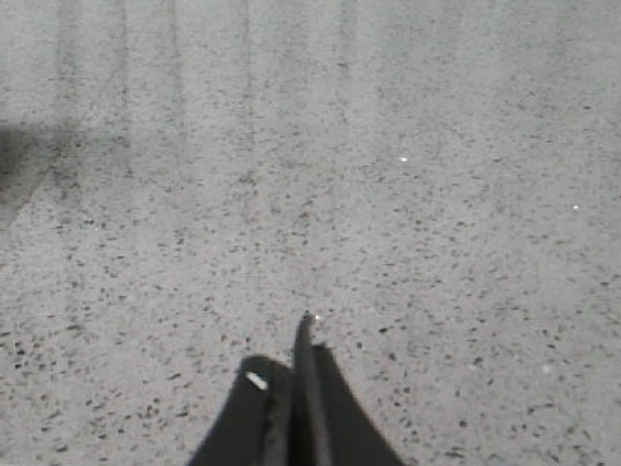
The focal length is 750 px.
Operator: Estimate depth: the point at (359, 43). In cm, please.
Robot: 44 cm
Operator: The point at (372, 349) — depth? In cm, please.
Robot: 22 cm
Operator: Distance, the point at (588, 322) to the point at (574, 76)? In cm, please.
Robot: 20 cm
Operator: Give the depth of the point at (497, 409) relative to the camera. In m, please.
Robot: 0.20 m
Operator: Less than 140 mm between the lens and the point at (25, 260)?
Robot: no
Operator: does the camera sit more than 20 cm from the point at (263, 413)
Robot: no
